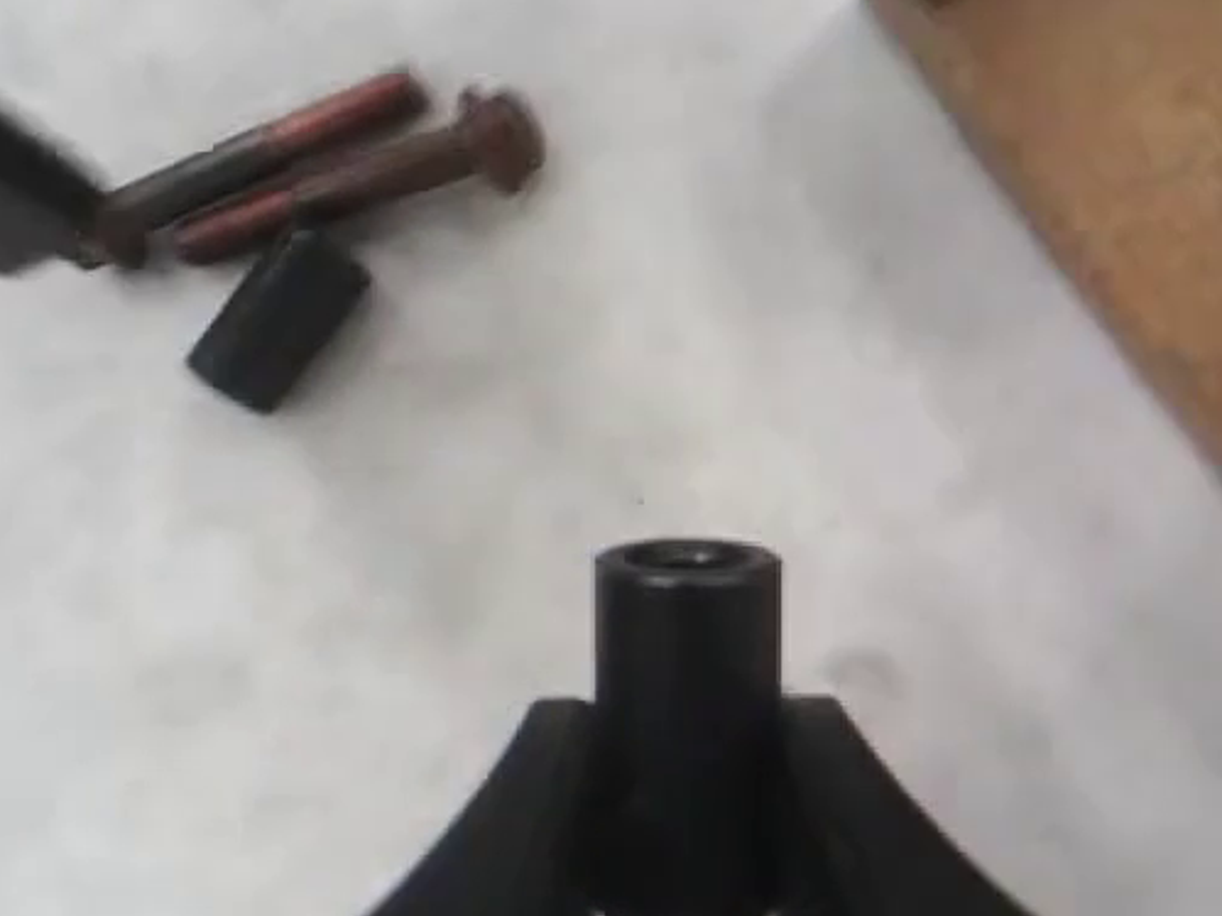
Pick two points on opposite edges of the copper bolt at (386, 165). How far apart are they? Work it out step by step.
True size ≈ 5.8 cm
Opposite edges: (241, 199), (540, 131)
Size in the image = sqrt((540 - 241)^2 + (199 - 131)^2) = 307 px
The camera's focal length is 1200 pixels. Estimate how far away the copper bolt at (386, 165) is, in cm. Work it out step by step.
Distance from the camera = focal length * true size / size in the image = 1200 * 5.8 / 307 = 22.7 cm
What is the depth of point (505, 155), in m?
0.216
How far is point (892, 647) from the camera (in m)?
0.207
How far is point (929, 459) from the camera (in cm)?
21.0
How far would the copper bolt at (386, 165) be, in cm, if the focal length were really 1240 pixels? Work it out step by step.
Distance from the camera = focal length * true size / size in the image = 1240 * 5.8 / 307 = 23.4 cm
